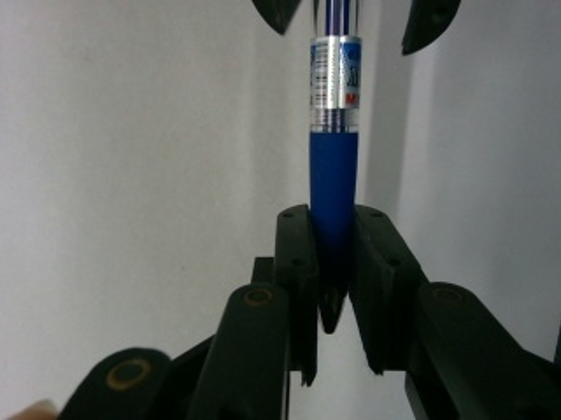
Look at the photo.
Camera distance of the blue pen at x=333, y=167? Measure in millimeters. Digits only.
80
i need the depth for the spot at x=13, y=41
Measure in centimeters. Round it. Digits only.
17
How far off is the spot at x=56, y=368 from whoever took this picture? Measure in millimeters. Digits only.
183
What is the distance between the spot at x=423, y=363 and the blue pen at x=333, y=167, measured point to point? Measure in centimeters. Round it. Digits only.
4
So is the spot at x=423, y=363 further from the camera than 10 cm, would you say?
No.
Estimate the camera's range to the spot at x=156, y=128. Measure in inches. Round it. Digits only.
6
